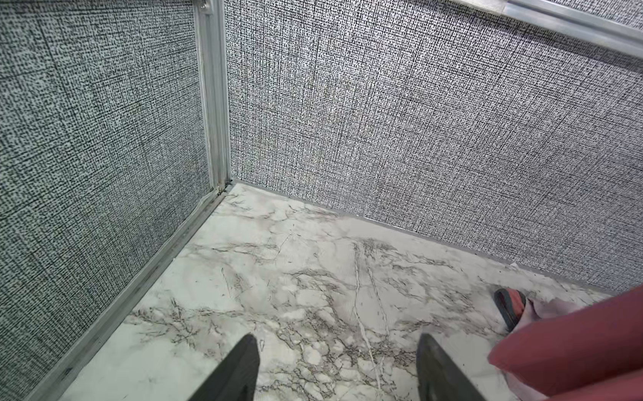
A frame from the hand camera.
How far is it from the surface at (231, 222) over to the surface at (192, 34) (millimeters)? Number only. 348
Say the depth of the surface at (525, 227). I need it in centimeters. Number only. 62.6
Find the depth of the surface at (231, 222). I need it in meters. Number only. 0.578
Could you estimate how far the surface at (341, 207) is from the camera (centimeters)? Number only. 70.4
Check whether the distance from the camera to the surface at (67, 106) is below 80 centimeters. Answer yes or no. yes
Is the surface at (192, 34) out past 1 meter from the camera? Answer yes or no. no
